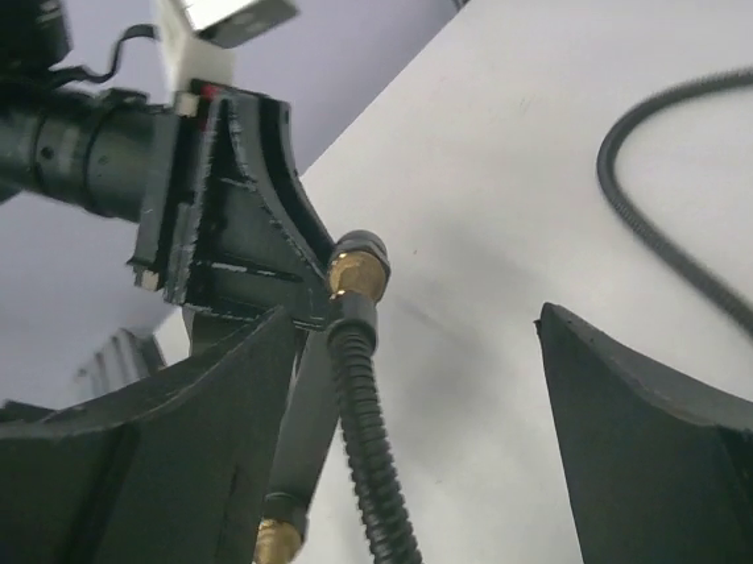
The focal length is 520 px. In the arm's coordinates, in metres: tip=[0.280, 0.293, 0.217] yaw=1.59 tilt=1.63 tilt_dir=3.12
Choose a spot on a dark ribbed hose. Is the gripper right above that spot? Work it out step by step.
Dark ribbed hose: pixel (393, 547)
Going straight down, the gripper lands at: (611, 509)
Offset right in the picture ≈ -0.018 m
Offset up in the picture ≈ -0.054 m
Picture right, in the arm's axes = (cos(yaw), sin(yaw)) = (cos(1.59), sin(1.59)) = (-0.019, 1.000)
Picture up, in the arm's axes = (-sin(yaw), cos(yaw)) = (-1.000, -0.019)
Move = offset right · picture right + offset up · picture up = -0.018 · (-0.019, 1.000) + (-0.054) · (-1.000, -0.019) = (0.054, -0.017) m
Target = tip + move = (0.280, 0.293) + (0.054, -0.017) = (0.334, 0.276) m
Distance to move = √(0.054² + (-0.017)²) = 0.057 m
Lined up (within 0.02 m)? 0.057 ≥ 0.02, so no
